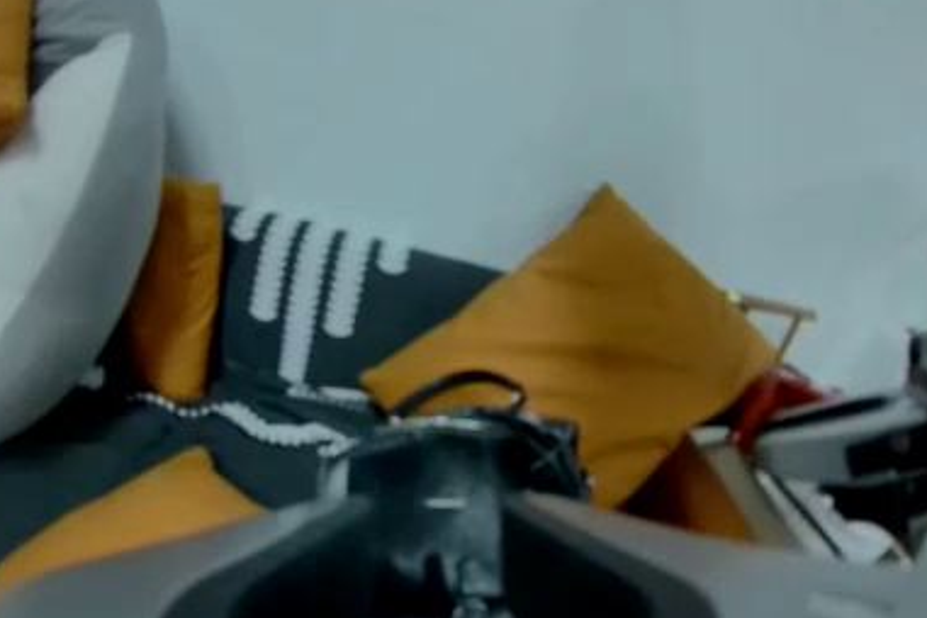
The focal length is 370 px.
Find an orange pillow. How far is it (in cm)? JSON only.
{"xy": [614, 334], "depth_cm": 46.0}
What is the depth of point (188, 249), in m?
0.466
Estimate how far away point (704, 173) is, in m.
0.553
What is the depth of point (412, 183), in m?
0.587
